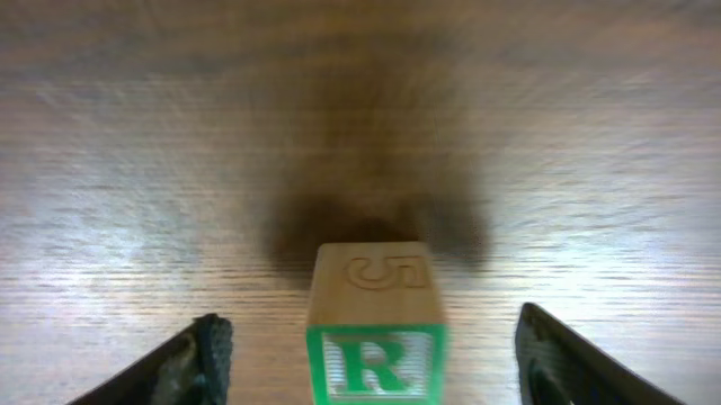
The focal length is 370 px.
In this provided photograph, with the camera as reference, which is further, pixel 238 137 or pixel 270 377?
pixel 270 377

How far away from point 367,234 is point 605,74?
0.07 meters

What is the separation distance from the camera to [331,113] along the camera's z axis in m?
0.09

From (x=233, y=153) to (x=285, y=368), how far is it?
79 millimetres

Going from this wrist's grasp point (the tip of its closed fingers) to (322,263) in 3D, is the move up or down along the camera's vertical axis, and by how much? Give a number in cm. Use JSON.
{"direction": "up", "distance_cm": 1.8}

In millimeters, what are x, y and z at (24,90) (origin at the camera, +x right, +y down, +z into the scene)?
(-77, -26, 83)

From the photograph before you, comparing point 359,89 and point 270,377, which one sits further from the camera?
point 270,377

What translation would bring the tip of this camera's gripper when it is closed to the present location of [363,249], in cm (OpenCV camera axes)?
(0.2, -2.1, 0.2)

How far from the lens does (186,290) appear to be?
111mm

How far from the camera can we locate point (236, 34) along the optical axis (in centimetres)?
7.7

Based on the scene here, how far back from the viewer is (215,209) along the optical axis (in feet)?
0.32

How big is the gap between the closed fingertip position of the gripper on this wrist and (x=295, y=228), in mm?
32

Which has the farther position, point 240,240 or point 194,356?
point 240,240

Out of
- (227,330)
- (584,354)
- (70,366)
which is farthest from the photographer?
(70,366)

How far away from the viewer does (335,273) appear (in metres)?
0.09

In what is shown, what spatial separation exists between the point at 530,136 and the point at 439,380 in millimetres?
61

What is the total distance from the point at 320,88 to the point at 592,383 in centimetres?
7.8

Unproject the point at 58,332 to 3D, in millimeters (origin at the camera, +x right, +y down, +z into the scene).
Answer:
(-100, 43, 120)

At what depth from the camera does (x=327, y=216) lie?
98 mm

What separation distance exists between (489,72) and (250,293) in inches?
3.50

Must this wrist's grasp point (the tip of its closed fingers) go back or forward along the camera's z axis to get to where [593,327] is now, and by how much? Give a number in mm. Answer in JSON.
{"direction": "forward", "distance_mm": 21}

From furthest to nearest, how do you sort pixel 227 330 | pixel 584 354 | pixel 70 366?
pixel 70 366
pixel 227 330
pixel 584 354

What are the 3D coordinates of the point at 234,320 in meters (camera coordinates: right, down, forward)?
(-0.040, 0.037, 0.116)

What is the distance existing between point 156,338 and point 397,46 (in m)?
0.12

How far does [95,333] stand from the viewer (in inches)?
4.72

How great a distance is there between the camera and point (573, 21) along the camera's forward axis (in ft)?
0.25

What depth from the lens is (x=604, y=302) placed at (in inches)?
4.36
